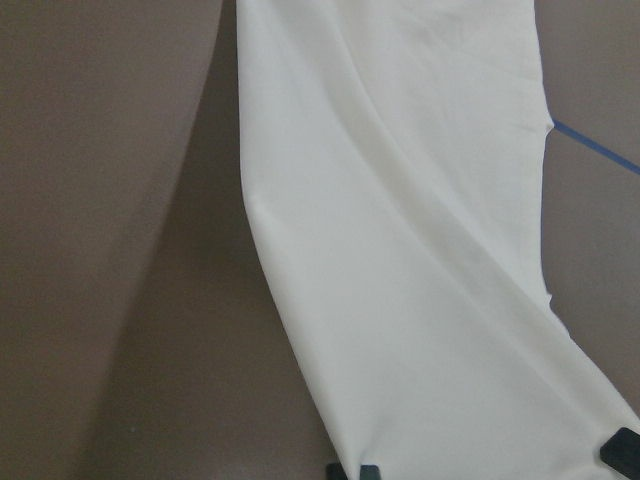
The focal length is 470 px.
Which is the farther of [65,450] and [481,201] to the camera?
[481,201]

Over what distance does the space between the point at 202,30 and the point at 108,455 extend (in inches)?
10.26

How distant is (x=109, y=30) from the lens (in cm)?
27.4

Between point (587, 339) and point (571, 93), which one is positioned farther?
point (571, 93)

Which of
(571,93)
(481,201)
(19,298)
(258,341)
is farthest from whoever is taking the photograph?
(571,93)

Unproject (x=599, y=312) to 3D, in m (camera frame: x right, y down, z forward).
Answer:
(0.288, 0.072, 0.478)

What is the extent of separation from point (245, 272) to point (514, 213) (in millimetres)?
262

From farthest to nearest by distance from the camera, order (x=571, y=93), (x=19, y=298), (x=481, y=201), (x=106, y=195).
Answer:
1. (x=571, y=93)
2. (x=481, y=201)
3. (x=106, y=195)
4. (x=19, y=298)

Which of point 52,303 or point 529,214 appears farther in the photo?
point 529,214

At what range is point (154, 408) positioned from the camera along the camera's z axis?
0.26 metres

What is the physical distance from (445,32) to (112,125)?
299 mm

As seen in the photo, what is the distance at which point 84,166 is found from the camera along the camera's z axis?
0.851ft

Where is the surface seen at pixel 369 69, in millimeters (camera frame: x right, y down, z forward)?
(37, -130, 349)

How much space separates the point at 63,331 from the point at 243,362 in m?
0.10

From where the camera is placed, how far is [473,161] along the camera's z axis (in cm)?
40.5

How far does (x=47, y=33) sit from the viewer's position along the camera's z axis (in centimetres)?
25.8

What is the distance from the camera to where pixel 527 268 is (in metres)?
0.42

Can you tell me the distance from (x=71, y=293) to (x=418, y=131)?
26.8 cm

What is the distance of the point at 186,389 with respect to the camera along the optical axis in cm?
27.1

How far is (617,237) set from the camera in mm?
514

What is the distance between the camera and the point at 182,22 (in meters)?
0.30

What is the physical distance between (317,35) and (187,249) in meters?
0.17

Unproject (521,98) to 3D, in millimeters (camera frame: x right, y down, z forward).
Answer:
(198, -142, 458)
